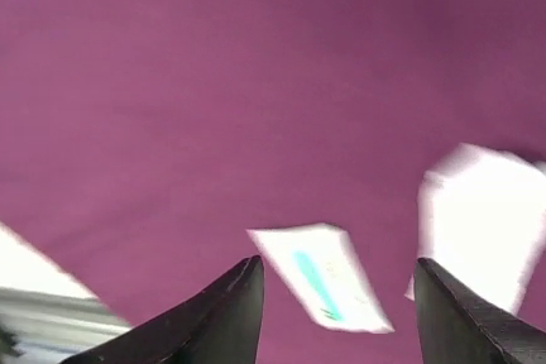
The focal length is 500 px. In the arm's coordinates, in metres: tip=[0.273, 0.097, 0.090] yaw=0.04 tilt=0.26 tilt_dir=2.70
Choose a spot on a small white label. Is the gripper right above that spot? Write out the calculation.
Small white label: pixel (314, 258)
Spot straight below the gripper: (383, 127)
Error right in the picture ≈ -0.035 m
Error up in the picture ≈ -0.095 m
Picture right, in the arm's axes = (cos(yaw), sin(yaw)) = (cos(0.04), sin(0.04)) = (0.999, 0.040)
Picture up, in the arm's axes = (-sin(yaw), cos(yaw)) = (-0.040, 0.999)
Move = error right × picture right + error up × picture up = -0.035 × (0.999, 0.040) + (-0.095) × (-0.040, 0.999) = (-0.031, -0.096) m
New position = tip + move = (0.273, 0.097) + (-0.031, -0.096) = (0.242, 0.001) m
Length of the move = √((-0.031)² + (-0.096)²) = 0.101 m
Lined up (within 0.02 m)? 0.101 ≥ 0.02, so no
